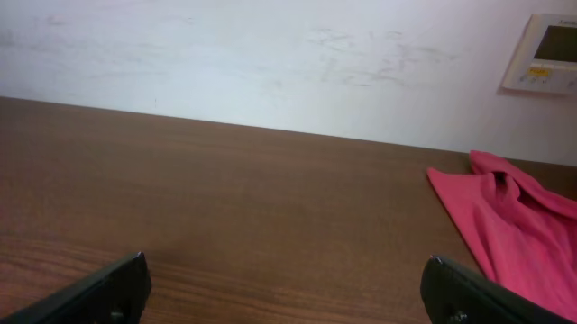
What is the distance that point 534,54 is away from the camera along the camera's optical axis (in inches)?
19.79

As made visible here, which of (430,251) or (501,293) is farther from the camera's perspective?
(430,251)

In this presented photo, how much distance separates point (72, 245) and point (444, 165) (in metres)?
0.594

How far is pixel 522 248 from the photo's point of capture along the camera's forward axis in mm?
357

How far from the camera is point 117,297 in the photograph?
0.253ft

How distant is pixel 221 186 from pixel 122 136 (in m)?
0.257

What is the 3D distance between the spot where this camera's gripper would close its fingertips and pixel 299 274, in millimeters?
229

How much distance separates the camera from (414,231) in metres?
0.381

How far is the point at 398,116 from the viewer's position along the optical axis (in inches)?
23.38

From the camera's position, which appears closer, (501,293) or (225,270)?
(501,293)

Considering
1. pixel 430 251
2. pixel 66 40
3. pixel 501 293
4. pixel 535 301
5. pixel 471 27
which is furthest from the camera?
pixel 66 40

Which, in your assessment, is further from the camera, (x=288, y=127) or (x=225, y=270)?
(x=288, y=127)

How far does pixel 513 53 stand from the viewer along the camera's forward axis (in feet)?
1.684

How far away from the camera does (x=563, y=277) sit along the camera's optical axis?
0.323 meters

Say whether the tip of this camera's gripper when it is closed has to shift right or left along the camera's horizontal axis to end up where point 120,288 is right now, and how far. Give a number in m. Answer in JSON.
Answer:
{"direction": "left", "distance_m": 0.044}

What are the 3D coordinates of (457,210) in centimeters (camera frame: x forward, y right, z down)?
(42.1, 24.9, 7.1)

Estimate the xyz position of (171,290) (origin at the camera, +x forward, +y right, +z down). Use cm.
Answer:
(27.8, -10.9, 12.4)

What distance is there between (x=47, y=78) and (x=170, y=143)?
0.364m

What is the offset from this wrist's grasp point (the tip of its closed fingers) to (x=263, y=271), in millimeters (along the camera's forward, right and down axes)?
(212, -23, 81)

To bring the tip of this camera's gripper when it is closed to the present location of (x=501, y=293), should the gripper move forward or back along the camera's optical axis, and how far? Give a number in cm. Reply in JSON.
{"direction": "back", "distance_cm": 2.9}

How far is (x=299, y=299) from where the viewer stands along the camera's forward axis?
0.281 meters

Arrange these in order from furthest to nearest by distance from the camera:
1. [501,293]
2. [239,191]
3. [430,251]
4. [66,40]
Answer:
[66,40] > [239,191] > [430,251] > [501,293]

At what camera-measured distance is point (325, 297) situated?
28.4 cm

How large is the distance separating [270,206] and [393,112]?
1.132 ft

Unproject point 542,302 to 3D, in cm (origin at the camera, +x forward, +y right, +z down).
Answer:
(28.8, 25.5, 14.1)

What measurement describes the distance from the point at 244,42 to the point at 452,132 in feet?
1.490

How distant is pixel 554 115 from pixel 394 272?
50.7cm
